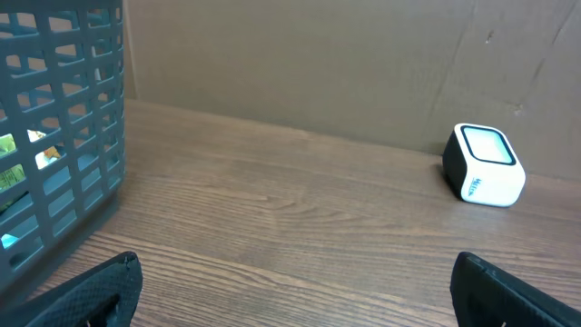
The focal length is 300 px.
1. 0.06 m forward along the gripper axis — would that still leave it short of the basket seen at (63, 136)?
Yes.
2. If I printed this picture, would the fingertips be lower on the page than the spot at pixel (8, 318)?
No.
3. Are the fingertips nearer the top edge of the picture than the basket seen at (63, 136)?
No.
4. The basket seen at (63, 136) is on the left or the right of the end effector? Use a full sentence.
Measured against the claw, the basket seen at (63, 136) lies left.
